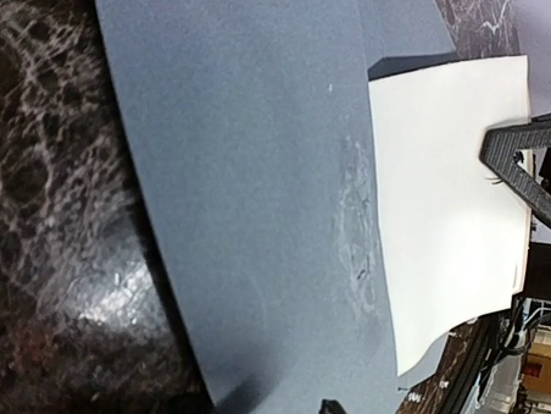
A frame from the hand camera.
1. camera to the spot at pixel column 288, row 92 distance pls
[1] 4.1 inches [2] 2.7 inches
1
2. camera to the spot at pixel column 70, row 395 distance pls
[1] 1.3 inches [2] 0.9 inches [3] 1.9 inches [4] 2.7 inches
4
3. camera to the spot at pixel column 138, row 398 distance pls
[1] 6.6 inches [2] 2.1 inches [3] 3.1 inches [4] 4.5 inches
3
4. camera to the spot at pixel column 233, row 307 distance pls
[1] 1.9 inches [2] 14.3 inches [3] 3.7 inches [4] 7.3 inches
3
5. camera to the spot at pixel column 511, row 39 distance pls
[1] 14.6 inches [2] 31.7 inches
1
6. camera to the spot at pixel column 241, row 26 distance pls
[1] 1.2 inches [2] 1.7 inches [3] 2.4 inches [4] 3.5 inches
4
